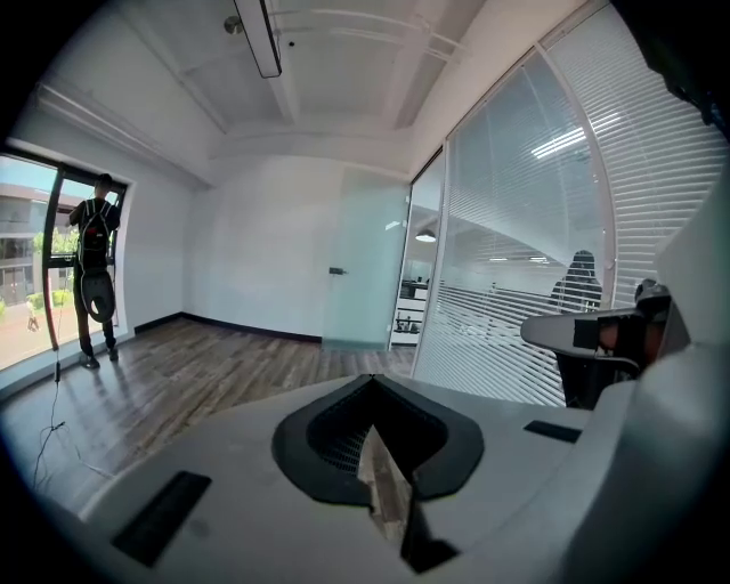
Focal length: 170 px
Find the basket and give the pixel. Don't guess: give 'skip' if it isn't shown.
skip
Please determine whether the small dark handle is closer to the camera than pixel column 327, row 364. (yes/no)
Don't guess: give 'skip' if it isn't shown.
No
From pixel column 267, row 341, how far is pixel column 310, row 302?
0.7m
